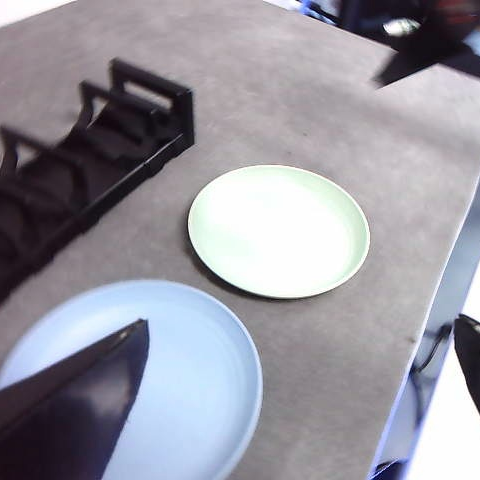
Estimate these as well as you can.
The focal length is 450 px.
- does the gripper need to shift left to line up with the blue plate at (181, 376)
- yes
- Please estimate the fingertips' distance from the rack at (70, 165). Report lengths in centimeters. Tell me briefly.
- Roughly 40.4 cm.
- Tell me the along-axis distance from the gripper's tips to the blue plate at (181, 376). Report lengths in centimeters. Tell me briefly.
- About 20.9 cm, forward only.
